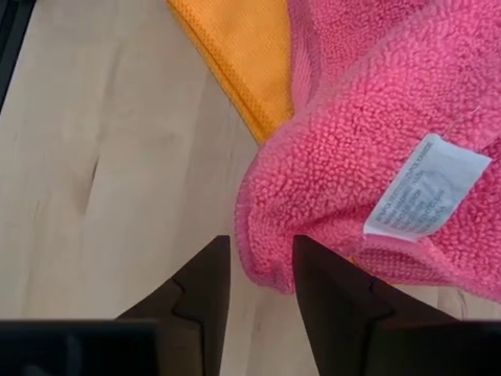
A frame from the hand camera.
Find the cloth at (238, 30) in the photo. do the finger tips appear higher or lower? lower
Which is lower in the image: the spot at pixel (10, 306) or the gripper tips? the spot at pixel (10, 306)
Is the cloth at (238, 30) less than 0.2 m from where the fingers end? yes
